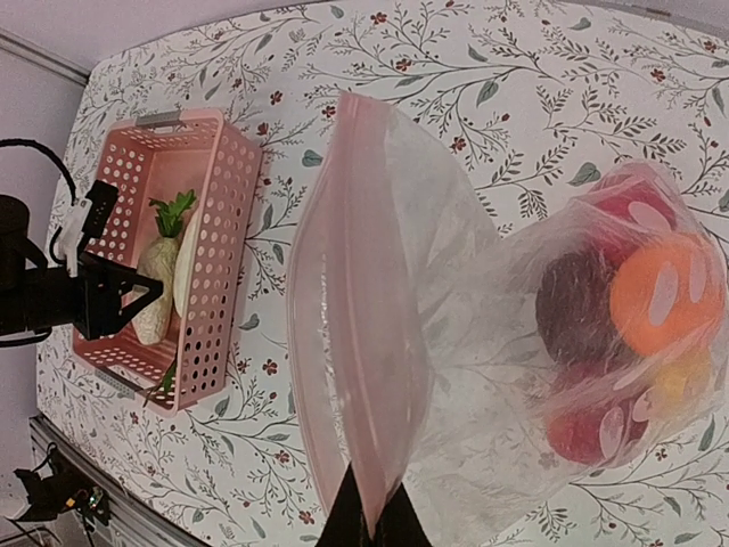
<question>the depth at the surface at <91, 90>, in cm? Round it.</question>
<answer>55</answer>
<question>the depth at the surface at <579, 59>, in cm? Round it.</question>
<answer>30</answer>
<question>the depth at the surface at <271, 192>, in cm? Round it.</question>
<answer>39</answer>
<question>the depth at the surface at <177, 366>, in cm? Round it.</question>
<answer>31</answer>
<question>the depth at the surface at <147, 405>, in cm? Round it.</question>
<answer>33</answer>
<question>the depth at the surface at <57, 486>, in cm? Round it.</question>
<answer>44</answer>
